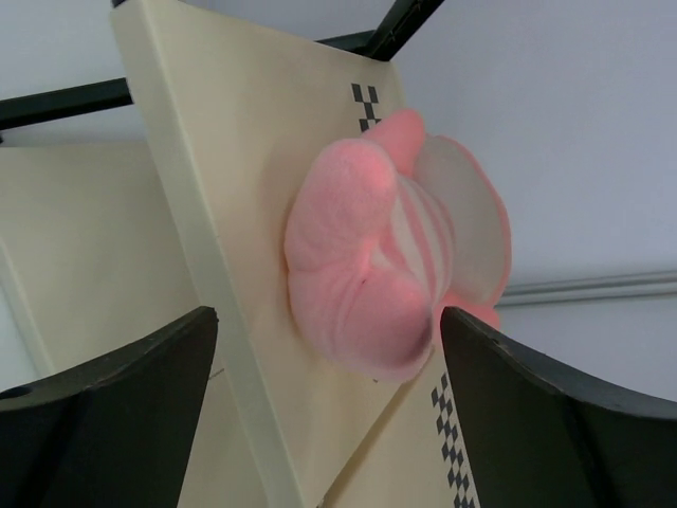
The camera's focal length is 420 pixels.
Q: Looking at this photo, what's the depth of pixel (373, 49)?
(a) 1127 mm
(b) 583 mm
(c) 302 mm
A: c
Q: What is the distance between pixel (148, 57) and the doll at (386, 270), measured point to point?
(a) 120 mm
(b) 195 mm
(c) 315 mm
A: a
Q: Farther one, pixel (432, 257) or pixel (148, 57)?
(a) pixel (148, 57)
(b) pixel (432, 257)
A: b
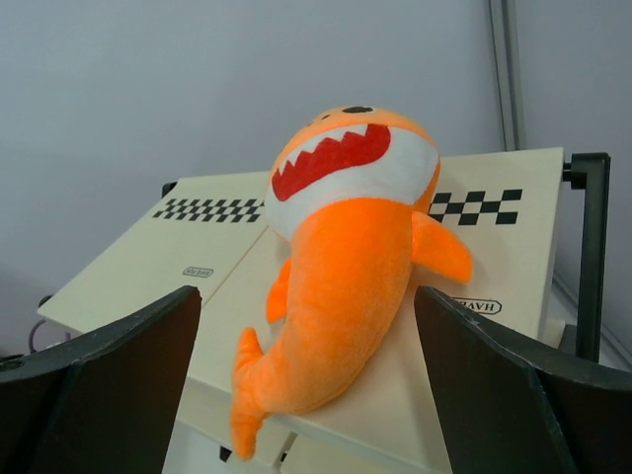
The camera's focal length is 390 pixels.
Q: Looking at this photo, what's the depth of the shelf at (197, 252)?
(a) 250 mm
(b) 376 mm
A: b
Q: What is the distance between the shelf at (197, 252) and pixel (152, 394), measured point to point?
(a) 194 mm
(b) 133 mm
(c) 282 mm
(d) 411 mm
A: c
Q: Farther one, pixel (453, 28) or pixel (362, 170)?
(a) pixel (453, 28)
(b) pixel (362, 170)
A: a
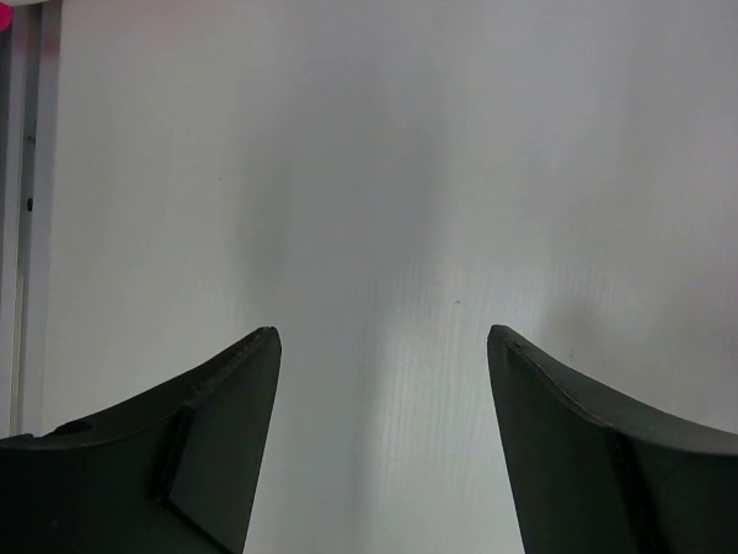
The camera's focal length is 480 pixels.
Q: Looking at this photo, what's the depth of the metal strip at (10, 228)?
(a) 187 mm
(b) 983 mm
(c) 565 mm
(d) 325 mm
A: d
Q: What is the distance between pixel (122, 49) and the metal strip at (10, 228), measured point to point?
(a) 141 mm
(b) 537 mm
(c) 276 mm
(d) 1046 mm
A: a
